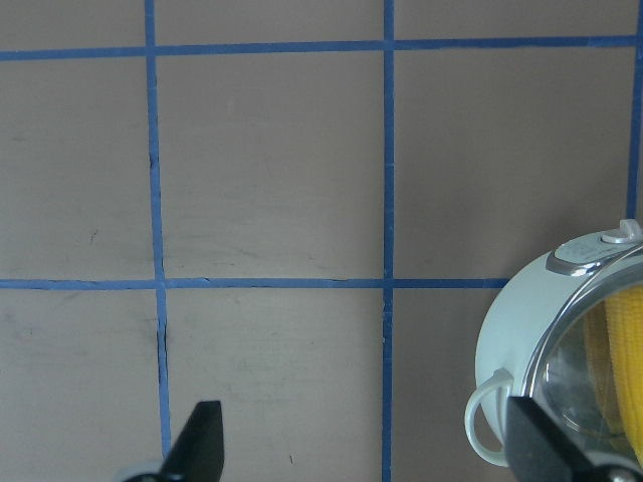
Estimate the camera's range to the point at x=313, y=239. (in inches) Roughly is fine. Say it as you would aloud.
Nineteen inches.

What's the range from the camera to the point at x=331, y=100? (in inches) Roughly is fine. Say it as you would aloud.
Eighteen inches.

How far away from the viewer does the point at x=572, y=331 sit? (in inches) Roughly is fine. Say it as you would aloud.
Seventeen inches.

